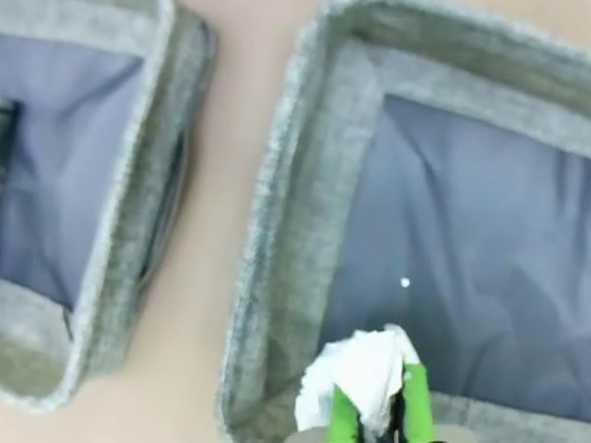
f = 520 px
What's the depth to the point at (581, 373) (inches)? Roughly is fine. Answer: 11 in
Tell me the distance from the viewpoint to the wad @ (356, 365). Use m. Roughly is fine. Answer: 0.14 m
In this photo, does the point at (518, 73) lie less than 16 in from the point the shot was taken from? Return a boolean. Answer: true
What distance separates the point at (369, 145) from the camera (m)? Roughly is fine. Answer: 0.29 m
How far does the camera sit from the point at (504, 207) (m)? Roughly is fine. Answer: 0.28 m
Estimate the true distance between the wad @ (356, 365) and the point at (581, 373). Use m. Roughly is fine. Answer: 0.23 m
